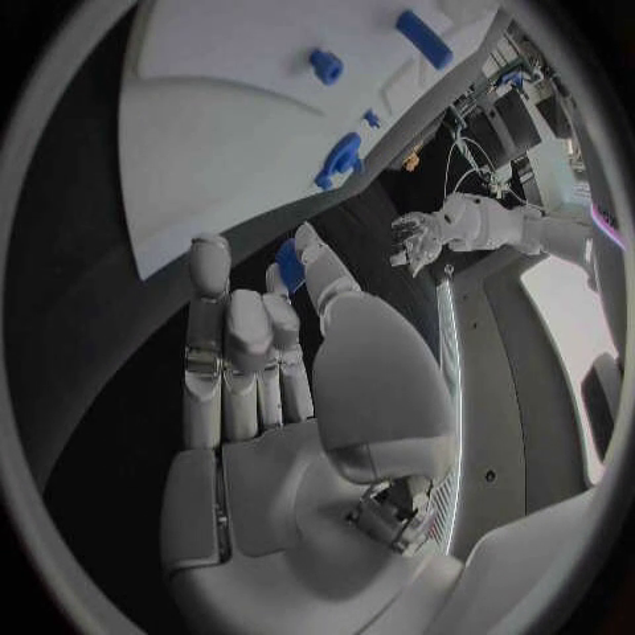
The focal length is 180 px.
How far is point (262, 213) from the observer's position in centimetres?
20.3

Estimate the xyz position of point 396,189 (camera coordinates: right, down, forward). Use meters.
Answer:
(1.118, -1.369, 2.037)

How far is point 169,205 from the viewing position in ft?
0.251

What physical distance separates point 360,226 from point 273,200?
1290 mm

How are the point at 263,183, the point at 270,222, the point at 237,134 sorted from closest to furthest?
1. the point at 237,134
2. the point at 263,183
3. the point at 270,222

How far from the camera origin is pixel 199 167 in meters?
0.075

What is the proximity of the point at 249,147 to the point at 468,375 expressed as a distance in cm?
199.4

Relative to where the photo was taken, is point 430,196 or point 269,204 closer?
point 269,204

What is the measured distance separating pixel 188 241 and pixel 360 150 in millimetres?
281

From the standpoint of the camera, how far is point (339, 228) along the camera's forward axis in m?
1.132

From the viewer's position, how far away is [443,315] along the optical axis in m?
2.007

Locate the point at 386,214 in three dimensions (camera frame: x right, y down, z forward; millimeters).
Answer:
(808, -892, 1750)

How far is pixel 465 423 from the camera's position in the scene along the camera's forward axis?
1059mm

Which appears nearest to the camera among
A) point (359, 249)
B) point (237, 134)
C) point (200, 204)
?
point (237, 134)

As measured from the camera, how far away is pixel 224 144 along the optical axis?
0.250ft

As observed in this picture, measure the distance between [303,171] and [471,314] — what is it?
233.2 cm

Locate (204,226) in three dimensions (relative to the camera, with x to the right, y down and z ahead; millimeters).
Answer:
(-89, -58, 123)

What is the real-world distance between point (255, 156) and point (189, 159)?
0.177ft

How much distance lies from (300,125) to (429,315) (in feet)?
7.085

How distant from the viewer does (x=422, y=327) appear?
1.579 metres

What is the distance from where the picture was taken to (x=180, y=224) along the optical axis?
9.6 cm

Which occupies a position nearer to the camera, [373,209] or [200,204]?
[200,204]

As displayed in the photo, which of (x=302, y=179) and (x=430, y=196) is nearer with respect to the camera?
(x=302, y=179)
